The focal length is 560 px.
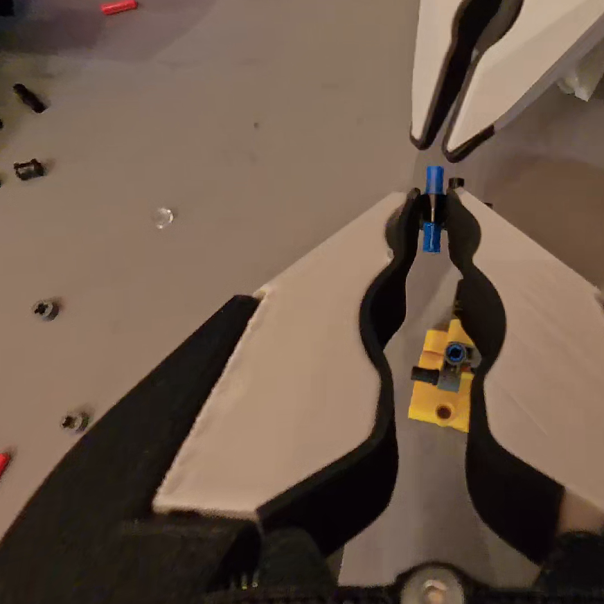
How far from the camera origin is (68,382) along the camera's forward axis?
0.228 m

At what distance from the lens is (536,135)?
226 mm

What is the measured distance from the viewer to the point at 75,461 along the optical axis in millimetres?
80

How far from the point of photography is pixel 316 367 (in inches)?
3.36

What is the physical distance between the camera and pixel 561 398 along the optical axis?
0.072 metres

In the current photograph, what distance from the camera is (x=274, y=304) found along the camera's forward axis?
9.8 cm
